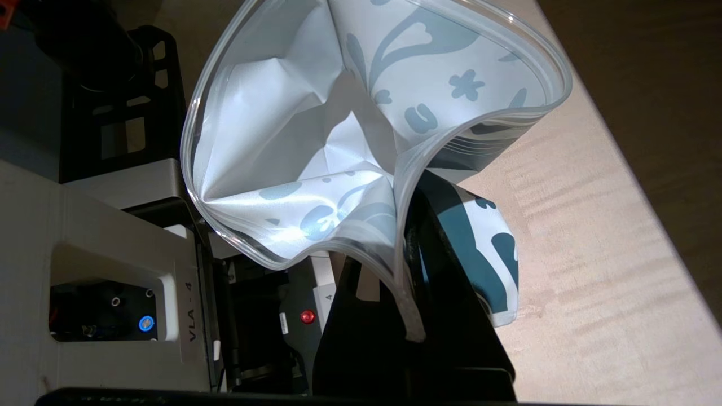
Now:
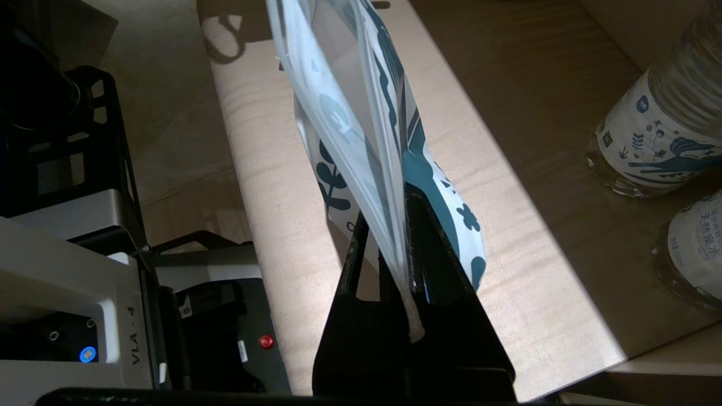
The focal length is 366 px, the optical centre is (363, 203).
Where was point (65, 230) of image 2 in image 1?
[123, 198]
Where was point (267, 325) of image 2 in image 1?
[308, 299]
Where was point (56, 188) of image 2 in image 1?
[117, 152]
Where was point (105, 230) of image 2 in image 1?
[163, 201]
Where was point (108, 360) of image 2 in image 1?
[168, 337]
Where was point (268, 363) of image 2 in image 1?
[307, 338]
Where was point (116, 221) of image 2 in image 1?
[175, 192]
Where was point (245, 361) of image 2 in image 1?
[285, 333]
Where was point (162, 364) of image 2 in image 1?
[216, 341]
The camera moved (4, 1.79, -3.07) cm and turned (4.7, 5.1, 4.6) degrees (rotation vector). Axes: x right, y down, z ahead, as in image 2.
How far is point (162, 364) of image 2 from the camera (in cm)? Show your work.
Match in image 1: (216, 341)
Lens distortion: small
With the camera's turn undone = (216, 341) rotated by (-4.7, -5.1, -4.6) degrees = (184, 397)
Parallax in y = 397 - 364 = 33 px
Pixels from centre = 397 - 203 = 194 px
Depth = (focal length * move down - pixels from centre * move ahead) / parallax = (366 * 1.79 - 194 * (-3.07)) / 33 = (655.14 - (-595.58)) / 33 = 1250.72 / 33 = 37.9 cm
